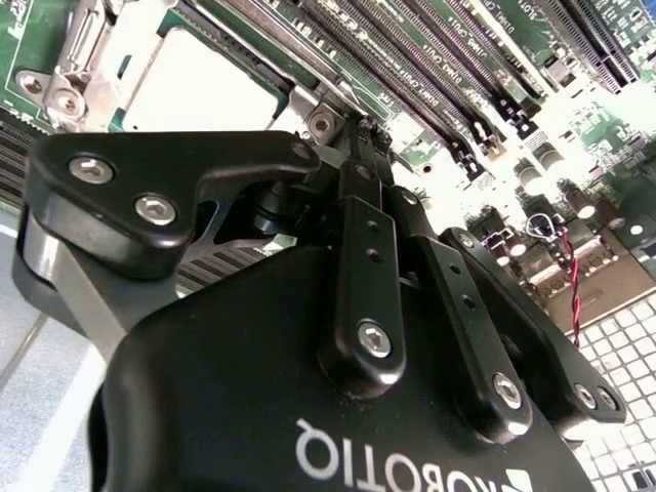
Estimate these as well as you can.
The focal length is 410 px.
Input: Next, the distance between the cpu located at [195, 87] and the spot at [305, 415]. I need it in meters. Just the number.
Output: 0.11
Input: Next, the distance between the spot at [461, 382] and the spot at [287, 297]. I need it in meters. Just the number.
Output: 0.04
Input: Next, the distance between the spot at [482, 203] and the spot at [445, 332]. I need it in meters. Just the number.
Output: 0.10
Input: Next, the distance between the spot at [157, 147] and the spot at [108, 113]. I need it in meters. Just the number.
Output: 0.06
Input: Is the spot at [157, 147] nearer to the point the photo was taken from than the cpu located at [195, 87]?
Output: Yes
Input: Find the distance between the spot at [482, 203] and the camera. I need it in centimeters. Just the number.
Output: 17
